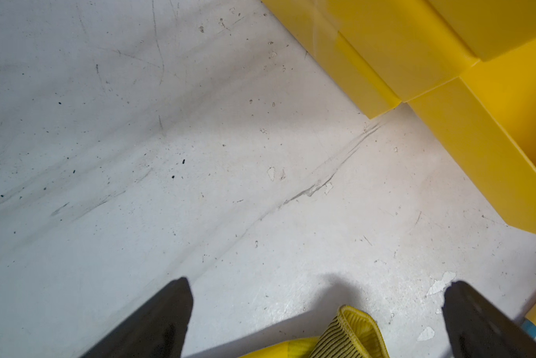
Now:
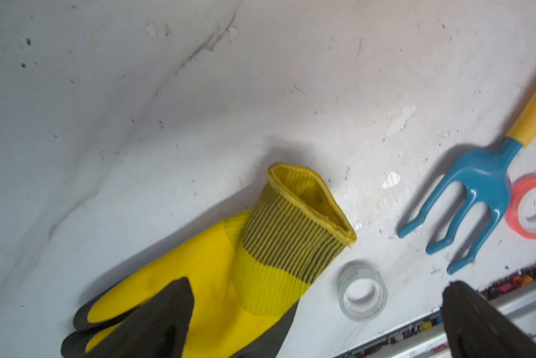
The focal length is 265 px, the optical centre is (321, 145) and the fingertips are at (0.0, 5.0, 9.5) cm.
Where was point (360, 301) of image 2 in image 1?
out of view
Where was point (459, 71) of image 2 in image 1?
[492, 253]
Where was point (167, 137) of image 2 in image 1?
[257, 255]
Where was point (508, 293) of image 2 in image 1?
out of view
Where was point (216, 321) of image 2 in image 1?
out of view
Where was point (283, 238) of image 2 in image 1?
out of view
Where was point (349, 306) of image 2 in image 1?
out of view
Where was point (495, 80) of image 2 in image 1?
[519, 266]
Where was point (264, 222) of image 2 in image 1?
out of view
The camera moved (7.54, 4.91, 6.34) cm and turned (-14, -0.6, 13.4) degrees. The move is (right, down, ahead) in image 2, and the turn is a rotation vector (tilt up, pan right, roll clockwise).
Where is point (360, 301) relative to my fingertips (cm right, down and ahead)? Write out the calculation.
Same point in image 1: out of view, so can't triangulate
Depth by eye ~ 23.5 cm
Right of the camera ~ 3.5 cm
Down from the camera ~ 13.0 cm
From the fingertips = (right, down, depth) - fingertips = (3.5, 13.0, 23.5) - (0.0, 5.0, 9.5) = (3.5, 8.0, 14.0) cm
Is that point where the fingertips would close? no
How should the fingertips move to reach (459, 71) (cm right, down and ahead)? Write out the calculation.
Same point in image 1: (492, 253)
Lens distortion: small, but non-square pixels can throw off triangulation
Depth by eye ~ 21.6 cm
Right of the camera ~ 11.4 cm
Down from the camera ~ -5.7 cm
From the fingertips = (right, down, depth) - fingertips = (11.4, -5.7, 21.6) - (0.0, 5.0, 9.5) = (11.4, -10.7, 12.1) cm
Is that point where the fingertips would close? no
